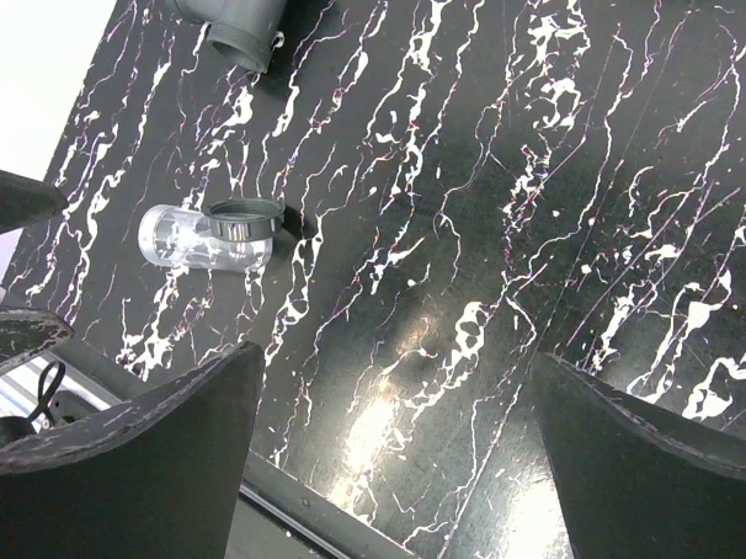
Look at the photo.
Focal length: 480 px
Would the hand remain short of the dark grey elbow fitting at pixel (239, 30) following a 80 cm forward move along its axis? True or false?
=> False
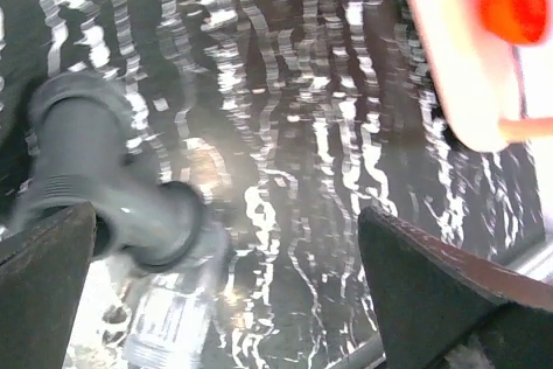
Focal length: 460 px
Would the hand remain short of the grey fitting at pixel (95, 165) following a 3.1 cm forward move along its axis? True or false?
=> True
